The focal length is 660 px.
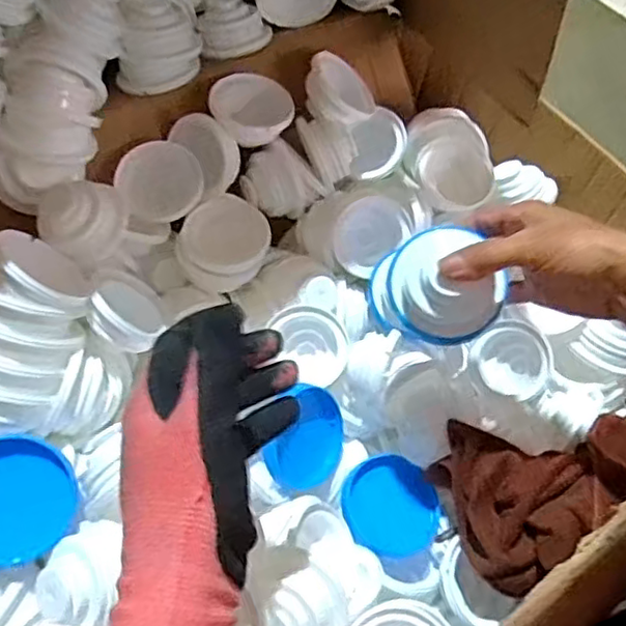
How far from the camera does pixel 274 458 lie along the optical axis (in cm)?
49.4

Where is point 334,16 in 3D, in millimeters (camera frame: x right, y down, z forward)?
(20, -283, 630)

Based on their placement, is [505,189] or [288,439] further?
[505,189]

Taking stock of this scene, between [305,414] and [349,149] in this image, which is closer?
[305,414]

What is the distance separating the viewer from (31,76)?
49.7cm

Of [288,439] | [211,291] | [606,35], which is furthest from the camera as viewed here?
[606,35]

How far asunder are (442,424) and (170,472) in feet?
0.960

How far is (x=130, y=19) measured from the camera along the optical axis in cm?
54.8

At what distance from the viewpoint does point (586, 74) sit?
1.267m

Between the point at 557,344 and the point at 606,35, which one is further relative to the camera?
the point at 606,35

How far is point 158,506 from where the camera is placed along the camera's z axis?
0.260 metres

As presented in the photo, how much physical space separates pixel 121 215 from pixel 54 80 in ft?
0.358

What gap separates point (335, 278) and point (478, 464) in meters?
0.208

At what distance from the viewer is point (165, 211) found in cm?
59.6

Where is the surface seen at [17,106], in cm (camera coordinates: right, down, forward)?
(-22.1, -15.4, 49.4)

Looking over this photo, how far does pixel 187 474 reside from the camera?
259mm

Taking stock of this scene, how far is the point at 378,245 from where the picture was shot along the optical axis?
1.972 ft

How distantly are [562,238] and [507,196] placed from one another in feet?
0.763

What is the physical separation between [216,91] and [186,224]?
12.2 centimetres

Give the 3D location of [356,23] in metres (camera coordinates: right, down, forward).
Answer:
(0.041, -0.279, 0.638)

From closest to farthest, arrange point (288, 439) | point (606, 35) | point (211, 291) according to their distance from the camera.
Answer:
point (288, 439) → point (211, 291) → point (606, 35)

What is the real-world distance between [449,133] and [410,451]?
0.983 feet

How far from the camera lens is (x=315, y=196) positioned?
1.961 ft
